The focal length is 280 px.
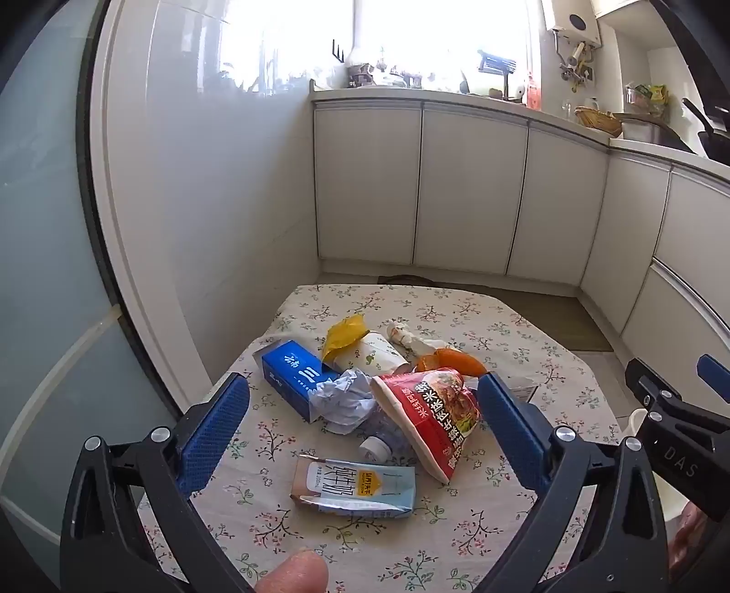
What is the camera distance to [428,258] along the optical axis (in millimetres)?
1108

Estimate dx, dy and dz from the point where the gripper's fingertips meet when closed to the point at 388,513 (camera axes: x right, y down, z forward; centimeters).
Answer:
(2.2, 16.8, 7.8)

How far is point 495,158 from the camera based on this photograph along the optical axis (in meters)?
0.850

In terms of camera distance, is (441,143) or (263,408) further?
(441,143)

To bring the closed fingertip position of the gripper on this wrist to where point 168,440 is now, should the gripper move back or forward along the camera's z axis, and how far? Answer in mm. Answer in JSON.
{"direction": "back", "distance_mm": 71}

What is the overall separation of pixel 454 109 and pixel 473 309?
73.4cm

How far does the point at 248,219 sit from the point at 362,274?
0.655 metres

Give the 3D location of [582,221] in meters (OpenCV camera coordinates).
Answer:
(0.900, -0.318, 0.878)

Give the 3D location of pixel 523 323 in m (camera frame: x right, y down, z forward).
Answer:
(0.318, 0.049, 0.504)

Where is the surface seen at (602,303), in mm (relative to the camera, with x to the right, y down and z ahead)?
(958, 18, 837)

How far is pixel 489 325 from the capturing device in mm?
495

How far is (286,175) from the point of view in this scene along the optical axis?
78.4 cm

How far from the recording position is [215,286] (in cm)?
53.5

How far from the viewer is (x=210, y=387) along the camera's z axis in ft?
1.219

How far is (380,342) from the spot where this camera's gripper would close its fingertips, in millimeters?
258

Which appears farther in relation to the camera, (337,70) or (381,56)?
(381,56)

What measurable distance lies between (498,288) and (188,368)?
116.2 cm

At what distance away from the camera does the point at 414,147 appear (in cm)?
88.6

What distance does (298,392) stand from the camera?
319 mm

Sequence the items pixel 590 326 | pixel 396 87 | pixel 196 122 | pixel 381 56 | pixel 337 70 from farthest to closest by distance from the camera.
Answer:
pixel 381 56
pixel 337 70
pixel 590 326
pixel 396 87
pixel 196 122

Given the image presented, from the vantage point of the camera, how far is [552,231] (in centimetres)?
93.6

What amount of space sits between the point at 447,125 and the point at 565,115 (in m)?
0.863

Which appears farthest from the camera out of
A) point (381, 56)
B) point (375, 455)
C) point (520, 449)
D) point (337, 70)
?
point (381, 56)

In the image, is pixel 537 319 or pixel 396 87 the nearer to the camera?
pixel 396 87

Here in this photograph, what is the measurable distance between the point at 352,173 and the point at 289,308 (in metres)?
0.662

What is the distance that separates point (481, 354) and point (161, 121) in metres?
0.645

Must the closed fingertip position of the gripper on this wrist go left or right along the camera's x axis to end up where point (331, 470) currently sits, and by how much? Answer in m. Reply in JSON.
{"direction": "left", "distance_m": 0.033}
